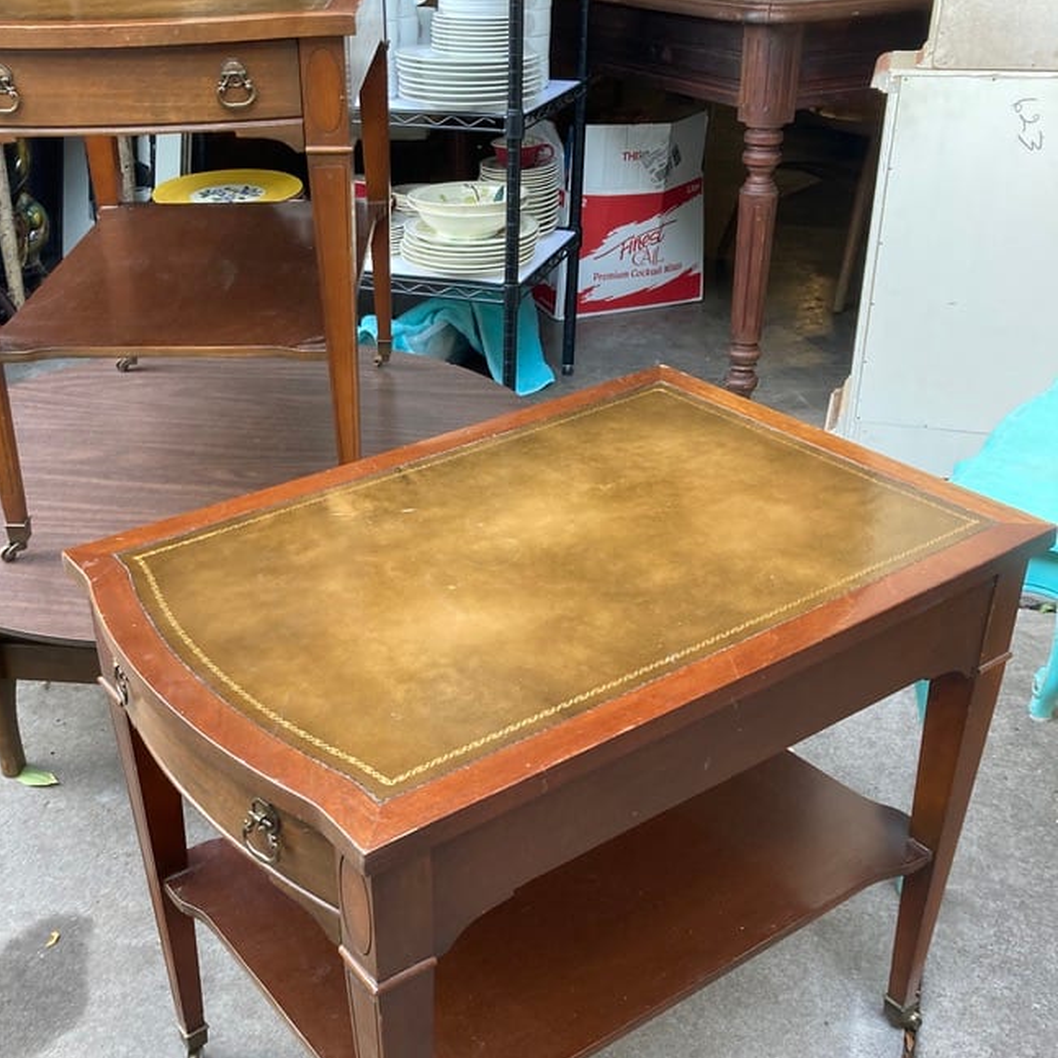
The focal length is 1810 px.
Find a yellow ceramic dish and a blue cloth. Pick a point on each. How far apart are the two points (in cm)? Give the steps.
Yellow ceramic dish: pixel (229, 187), depth: about 376.9 cm
Blue cloth: pixel (473, 331), depth: about 390.0 cm
Offset in the image plane: about 58.2 cm
Depth offset = 390.0 - 376.9 = 13.1 cm
Straight-line distance = sqrt(offset in the image plane^2 + depth offset^2) = sqrt(58.2^2 + 13.1^2) = 59.7 cm
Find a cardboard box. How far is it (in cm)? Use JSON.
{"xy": [643, 215], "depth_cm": 418.4}
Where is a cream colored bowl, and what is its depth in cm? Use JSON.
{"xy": [460, 208], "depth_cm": 355.4}
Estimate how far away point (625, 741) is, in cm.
192.8
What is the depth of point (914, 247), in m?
3.274
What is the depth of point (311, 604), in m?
2.070
